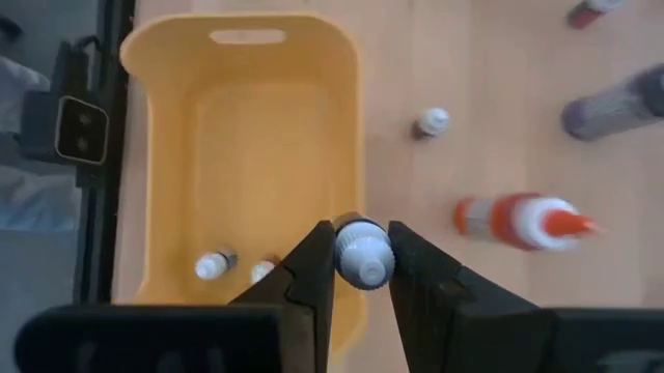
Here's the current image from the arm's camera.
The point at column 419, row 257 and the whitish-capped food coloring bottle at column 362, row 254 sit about 0.015m from each other.
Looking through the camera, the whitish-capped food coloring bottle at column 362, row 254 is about 0.086m away.
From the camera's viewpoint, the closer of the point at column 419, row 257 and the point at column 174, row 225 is the point at column 419, row 257.
